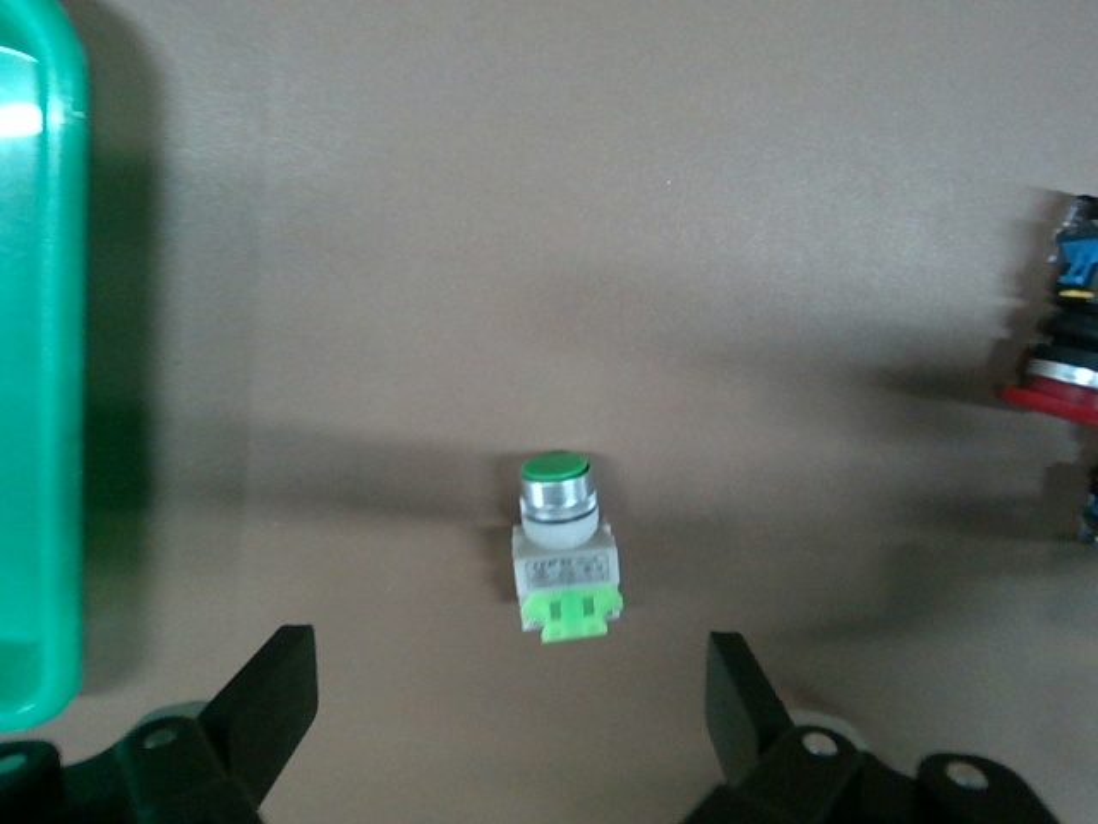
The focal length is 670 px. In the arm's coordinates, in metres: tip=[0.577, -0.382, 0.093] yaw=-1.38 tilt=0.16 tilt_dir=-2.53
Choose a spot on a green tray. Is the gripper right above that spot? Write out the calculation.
Green tray: at (43, 78)
Going straight down, the gripper lands at: (511, 544)
Error right in the image ≈ -0.122 m
Error up in the image ≈ 0.150 m
Image right, in the arm's axes = (cos(yaw), sin(yaw)) = (cos(-1.38), sin(-1.38)) = (0.190, -0.982)
Image up, in the arm's axes = (-sin(yaw), cos(yaw)) = (0.982, 0.190)
Move = error right * image right + error up * image up = -0.122 * (0.190, -0.982) + 0.150 * (0.982, 0.190) = (0.124, 0.148) m
Goal = tip + move = (0.577, -0.382) + (0.124, 0.148) = (0.701, -0.234) m
Length of the move = sqrt(0.124^2 + 0.148^2) = 0.193 m
Lined up (within 0.02 m)? 0.193 >= 0.02, so no
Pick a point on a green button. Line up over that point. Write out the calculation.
Green button: at (551, 467)
Going straight down, the gripper lands at: (511, 544)
Error right in the image ≈ 0.015 m
Error up in the image ≈ 0.027 m
Image right, in the arm's axes = (cos(yaw), sin(yaw)) = (cos(-1.38), sin(-1.38)) = (0.190, -0.982)
Image up, in the arm's axes = (-sin(yaw), cos(yaw)) = (0.982, 0.190)
Move = error right * image right + error up * image up = 0.015 * (0.190, -0.982) + 0.027 * (0.982, 0.190) = (0.029, -0.010) m
Goal = tip + move = (0.577, -0.382) + (0.029, -0.010) = (0.606, -0.392) m
Length of the move = sqrt(0.029^2 + (-0.010)^2) = 0.031 m
Lined up before the move (within 0.02 m)? 0.031 >= 0.02, so no
